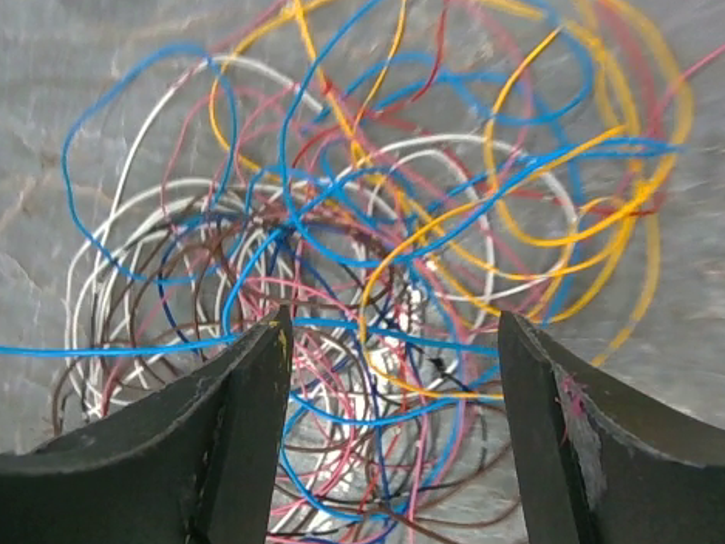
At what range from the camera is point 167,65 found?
0.307 meters

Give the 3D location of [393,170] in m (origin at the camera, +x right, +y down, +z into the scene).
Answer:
(0.014, -0.043, 0.257)

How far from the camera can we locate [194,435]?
8.3cm

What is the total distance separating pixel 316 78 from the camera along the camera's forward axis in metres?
0.276

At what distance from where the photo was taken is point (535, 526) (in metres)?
0.113

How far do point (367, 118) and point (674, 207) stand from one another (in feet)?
0.434

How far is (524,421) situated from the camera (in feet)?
0.396

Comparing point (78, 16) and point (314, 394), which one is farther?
point (78, 16)

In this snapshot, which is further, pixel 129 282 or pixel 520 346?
pixel 129 282

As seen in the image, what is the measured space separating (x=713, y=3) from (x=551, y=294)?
0.129 metres

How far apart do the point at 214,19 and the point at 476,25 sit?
0.438ft

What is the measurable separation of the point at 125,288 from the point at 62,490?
0.873 ft

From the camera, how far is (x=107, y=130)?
0.317 meters

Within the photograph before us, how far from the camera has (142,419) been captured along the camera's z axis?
88 mm

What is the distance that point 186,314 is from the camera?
0.287 meters

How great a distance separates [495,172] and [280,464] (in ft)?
0.501

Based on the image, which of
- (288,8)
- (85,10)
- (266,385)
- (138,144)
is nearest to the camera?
(266,385)

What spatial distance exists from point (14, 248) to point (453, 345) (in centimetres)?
24.3

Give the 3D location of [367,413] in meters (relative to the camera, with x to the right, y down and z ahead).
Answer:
(0.002, 0.058, 0.251)

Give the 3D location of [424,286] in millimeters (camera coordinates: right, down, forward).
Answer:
(26, 6, 247)

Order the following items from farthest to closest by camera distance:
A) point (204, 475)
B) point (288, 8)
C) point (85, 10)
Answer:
1. point (85, 10)
2. point (288, 8)
3. point (204, 475)

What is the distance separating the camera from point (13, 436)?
12.63 inches

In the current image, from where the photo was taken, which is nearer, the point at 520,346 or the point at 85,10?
the point at 520,346
